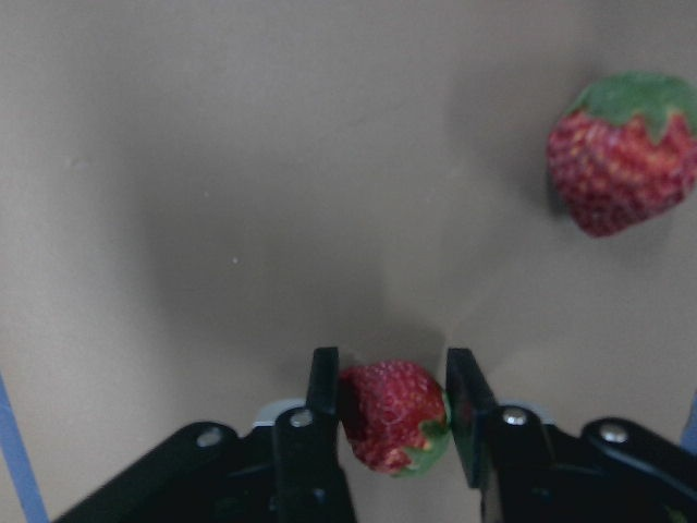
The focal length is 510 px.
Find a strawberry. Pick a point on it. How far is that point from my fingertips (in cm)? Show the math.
Where the fingertips would meet: pixel (393, 383), depth ≈ 15.9 cm
Strawberry: pixel (623, 144), depth ≈ 10.3 cm
Forward = object depth - fingertip depth = 10.3 - 15.9 = -5.6 cm
Right of the fingertips ≈ 4.2 cm
Down from the fingertips ≈ -6.2 cm
Distance = √(forward² + right² + down²) = √((-5.6)² + 4.2² + (-6.2)²) = 9.4 cm
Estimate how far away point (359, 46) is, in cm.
12.4
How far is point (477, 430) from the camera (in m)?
0.119
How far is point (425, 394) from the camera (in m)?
0.144
